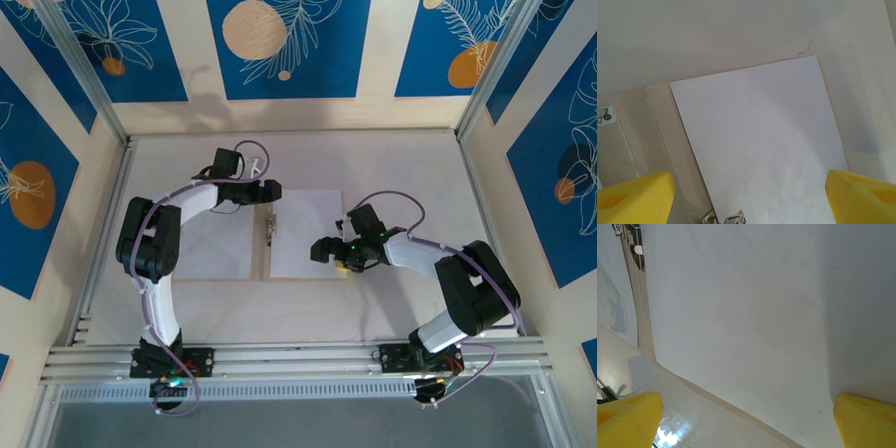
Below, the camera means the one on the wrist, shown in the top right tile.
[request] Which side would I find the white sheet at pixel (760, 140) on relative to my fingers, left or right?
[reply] right
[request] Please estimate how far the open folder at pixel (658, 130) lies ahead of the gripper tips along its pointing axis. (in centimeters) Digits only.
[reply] 4.1
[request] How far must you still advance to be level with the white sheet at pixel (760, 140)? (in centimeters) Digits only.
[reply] 8.4
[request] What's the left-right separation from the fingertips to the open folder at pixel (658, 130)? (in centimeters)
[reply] left: 6.5
